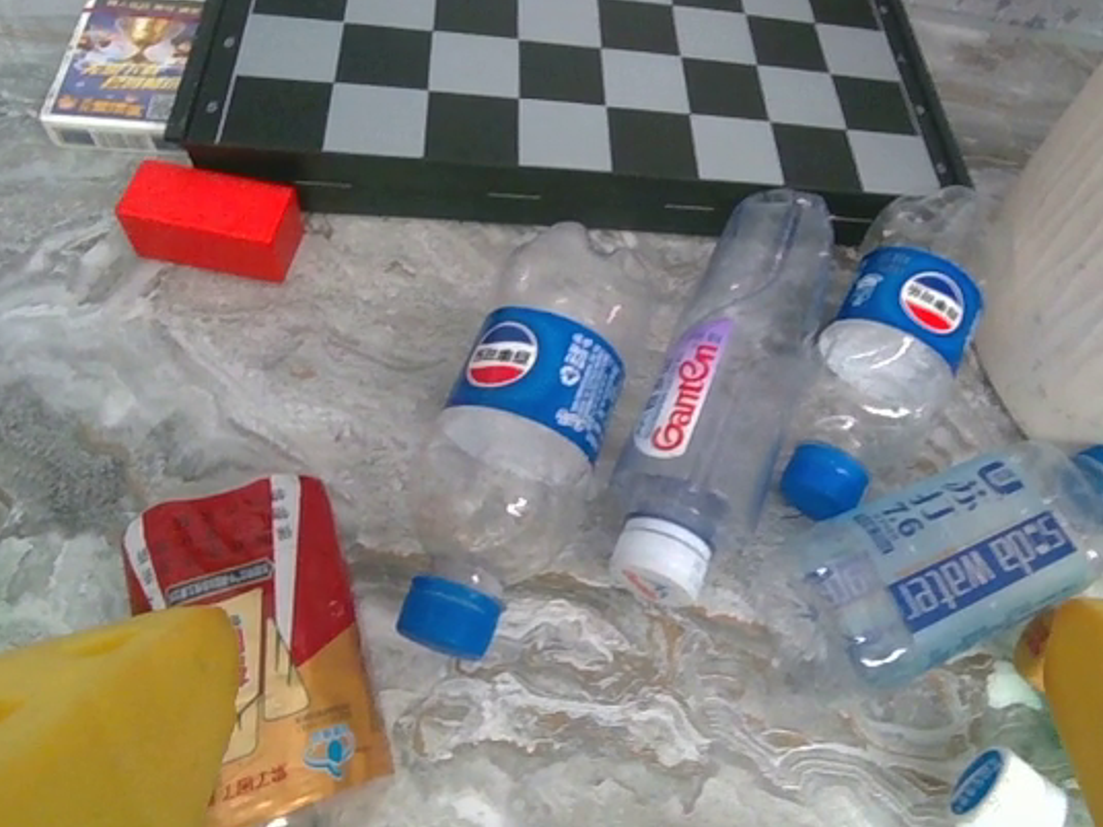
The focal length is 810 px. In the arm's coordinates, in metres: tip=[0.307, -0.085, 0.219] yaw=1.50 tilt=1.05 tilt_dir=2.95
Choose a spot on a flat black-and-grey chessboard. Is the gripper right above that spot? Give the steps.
Flat black-and-grey chessboard: pixel (579, 48)
Where the gripper would land: (508, 801)
Offset right in the picture ≈ 0.003 m
Offset up in the picture ≈ 0.312 m
Picture right, in the arm's axes = (cos(yaw), sin(yaw)) = (cos(1.50), sin(1.50)) = (0.071, 0.997)
Picture up, in the arm's axes = (-sin(yaw), cos(yaw)) = (-0.997, 0.071)
Move = offset right * picture right + offset up * picture up = 0.003 * (0.071, 0.997) + 0.312 * (-0.997, 0.071) = (-0.311, 0.025) m
New position = tip + move = (0.307, -0.085) + (-0.311, 0.025) = (-0.004, -0.060) m
Length of the move = sqrt((-0.311)^2 + 0.025^2) = 0.312 m
Lined up (within 0.02 m)? 0.312 >= 0.02, so no
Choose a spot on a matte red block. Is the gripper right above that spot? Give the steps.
Matte red block: pixel (212, 217)
Where the gripper would land: (508, 801)
Offset right in the picture ≈ -0.135 m
Offset up in the picture ≈ 0.194 m
Picture right, in the arm's axes = (cos(yaw), sin(yaw)) = (cos(1.50), sin(1.50)) = (0.071, 0.997)
Picture up, in the arm's axes = (-sin(yaw), cos(yaw)) = (-0.997, 0.071)
Move = offset right * picture right + offset up * picture up = -0.135 * (0.071, 0.997) + 0.194 * (-0.997, 0.071) = (-0.203, -0.121) m
New position = tip + move = (0.307, -0.085) + (-0.203, -0.121) = (0.104, -0.206) m
Length of the move = sqrt((-0.203)^2 + (-0.121)^2) = 0.236 m
Lined up (within 0.02 m)? 0.236 >= 0.02, so no
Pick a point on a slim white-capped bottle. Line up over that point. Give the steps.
Slim white-capped bottle: pixel (690, 398)
Where the gripper would land: (508, 801)
Offset right in the picture ≈ 0.049 m
Offset up in the picture ≈ 0.123 m
Picture right, in the arm's axes = (cos(yaw), sin(yaw)) = (cos(1.50), sin(1.50)) = (0.071, 0.997)
Picture up, in the arm's axes = (-sin(yaw), cos(yaw)) = (-0.997, 0.071)
Move = offset right * picture right + offset up * picture up = 0.049 * (0.071, 0.997) + 0.123 * (-0.997, 0.071) = (-0.119, 0.058) m
New position = tip + move = (0.307, -0.085) + (-0.119, 0.058) = (0.188, -0.027) m
Length of the move = sqrt((-0.119)^2 + 0.058^2) = 0.132 m
Lined up to begin with (within 0.02 m)? 0.132 >= 0.02, so no
